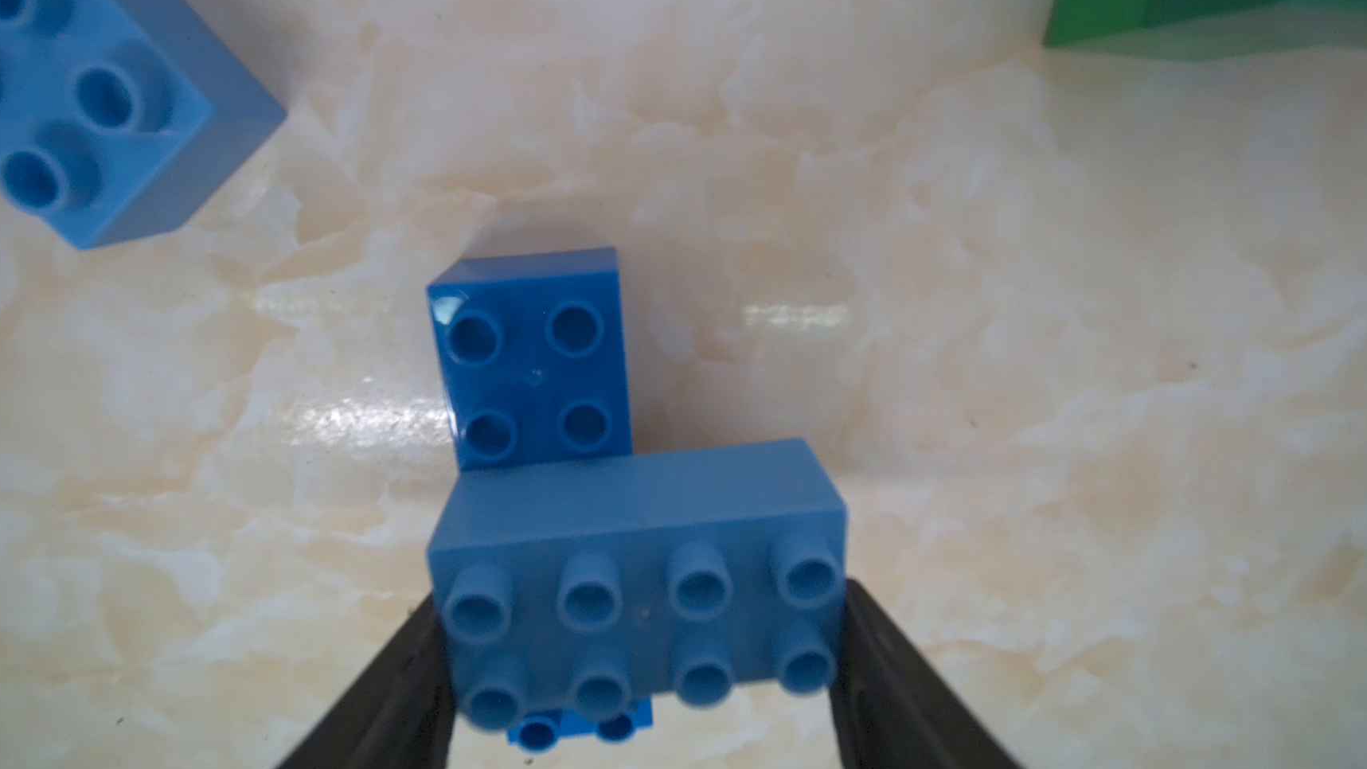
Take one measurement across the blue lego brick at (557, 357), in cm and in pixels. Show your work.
Actual span ~ 2.9 cm
Opposite edges: (441, 367), (624, 352)
Span in pixels = sqrt((624 - 441)**2 + (367 - 352)**2) = 184 px
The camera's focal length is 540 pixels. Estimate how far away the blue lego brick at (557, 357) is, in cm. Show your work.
Distance from the camera = focal length * actual span / span in pixels = 540 * 2.9 / 184 = 8.5 cm
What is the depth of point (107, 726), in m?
0.121
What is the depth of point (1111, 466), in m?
0.124
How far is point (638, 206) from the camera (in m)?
0.098
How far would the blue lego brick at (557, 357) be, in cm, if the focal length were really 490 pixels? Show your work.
Distance from the camera = focal length * actual span / span in pixels = 490 * 2.9 / 184 = 7.7 cm
